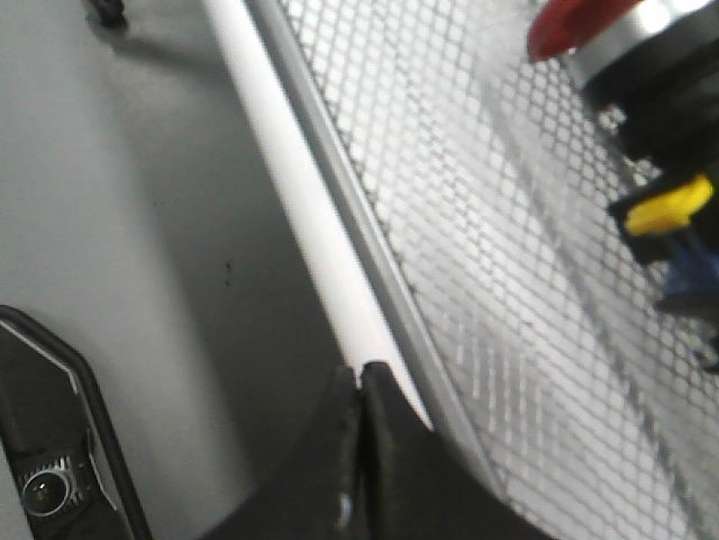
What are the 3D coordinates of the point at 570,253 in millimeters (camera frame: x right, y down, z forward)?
(83, -1, 215)

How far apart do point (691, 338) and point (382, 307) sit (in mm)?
122

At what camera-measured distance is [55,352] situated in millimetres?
787

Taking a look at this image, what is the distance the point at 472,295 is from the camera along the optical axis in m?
0.203

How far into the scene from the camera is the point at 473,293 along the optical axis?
0.203 metres

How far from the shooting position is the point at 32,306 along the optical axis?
0.874 m

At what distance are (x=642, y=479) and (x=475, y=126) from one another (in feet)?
0.472

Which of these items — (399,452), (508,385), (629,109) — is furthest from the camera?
(508,385)

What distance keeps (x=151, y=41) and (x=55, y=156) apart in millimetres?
277

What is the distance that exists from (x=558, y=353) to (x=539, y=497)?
0.050 m

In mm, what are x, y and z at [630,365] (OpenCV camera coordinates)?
(102, 40, 208)

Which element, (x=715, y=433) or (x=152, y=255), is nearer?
(x=715, y=433)

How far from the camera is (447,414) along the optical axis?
190 mm

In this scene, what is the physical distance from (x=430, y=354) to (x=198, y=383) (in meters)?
0.772

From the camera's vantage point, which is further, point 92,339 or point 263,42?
point 92,339

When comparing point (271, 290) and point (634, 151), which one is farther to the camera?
point (271, 290)

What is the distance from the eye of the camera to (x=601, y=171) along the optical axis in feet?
0.756

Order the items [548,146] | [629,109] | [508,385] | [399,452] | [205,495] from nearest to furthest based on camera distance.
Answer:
1. [399,452]
2. [629,109]
3. [508,385]
4. [548,146]
5. [205,495]

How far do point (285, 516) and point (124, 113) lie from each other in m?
1.042

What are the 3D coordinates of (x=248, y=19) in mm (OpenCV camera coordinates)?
(-42, -92, 216)

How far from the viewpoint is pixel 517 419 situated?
194 mm

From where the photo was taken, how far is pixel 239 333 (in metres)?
0.923

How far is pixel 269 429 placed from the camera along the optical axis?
35.19 inches
